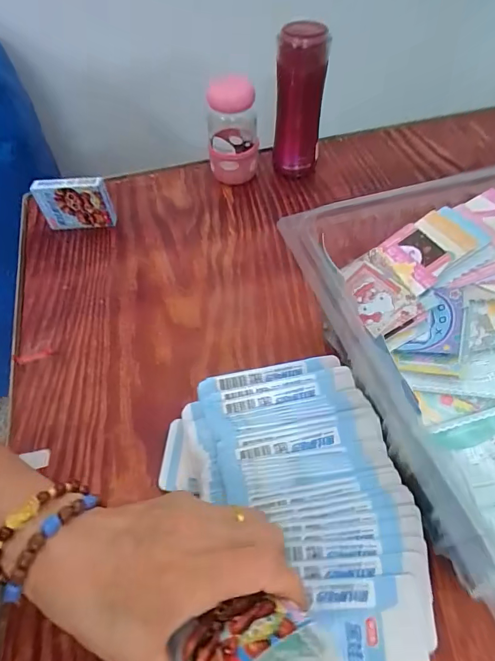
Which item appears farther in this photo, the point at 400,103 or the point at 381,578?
the point at 400,103

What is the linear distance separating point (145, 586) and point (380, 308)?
26.9cm

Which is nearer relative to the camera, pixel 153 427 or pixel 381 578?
pixel 381 578

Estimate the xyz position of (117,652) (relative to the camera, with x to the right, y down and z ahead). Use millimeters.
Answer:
(-63, 157, 189)

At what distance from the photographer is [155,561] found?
0.645 ft

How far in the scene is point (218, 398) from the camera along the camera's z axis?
1.092 ft

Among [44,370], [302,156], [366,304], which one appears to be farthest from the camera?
[302,156]

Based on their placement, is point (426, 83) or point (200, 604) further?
point (426, 83)

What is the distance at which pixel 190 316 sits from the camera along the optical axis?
0.457m

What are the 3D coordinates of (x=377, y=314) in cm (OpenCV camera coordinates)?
(11.4, -1.4, 34.0)

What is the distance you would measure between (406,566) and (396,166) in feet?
2.164

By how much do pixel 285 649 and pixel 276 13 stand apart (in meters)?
0.650

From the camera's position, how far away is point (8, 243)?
2.233ft

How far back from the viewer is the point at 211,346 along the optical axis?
431 mm

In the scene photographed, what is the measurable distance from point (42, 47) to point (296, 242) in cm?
62.8

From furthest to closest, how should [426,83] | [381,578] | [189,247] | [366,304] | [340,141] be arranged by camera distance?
1. [426,83]
2. [340,141]
3. [189,247]
4. [366,304]
5. [381,578]

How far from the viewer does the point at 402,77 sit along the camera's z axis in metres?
0.749

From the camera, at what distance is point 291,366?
1.177ft

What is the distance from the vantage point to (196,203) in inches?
22.52

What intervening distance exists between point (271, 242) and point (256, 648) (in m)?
0.441

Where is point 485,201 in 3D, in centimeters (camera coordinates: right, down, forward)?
(22.9, -12.5, 37.2)

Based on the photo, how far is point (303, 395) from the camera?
1.094ft

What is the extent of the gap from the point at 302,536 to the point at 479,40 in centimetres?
92.4
